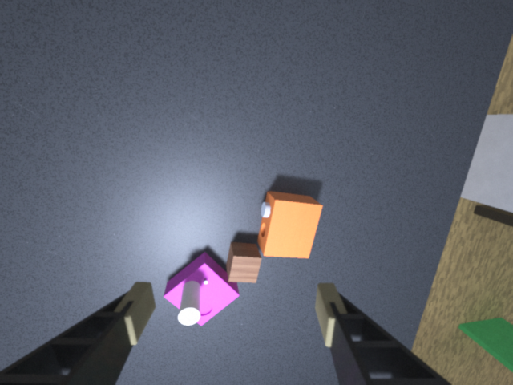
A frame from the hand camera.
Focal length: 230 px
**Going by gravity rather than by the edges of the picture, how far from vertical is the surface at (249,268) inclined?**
90 deg

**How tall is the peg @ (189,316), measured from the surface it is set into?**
2.1 in

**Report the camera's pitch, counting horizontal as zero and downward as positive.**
69 deg

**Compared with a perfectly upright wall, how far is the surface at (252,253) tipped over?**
2 deg

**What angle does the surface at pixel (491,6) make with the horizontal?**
0 deg

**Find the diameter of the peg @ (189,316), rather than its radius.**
1.1 in

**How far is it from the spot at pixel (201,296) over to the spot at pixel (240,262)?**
3.4 in

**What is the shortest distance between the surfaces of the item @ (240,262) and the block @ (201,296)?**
0.3 in

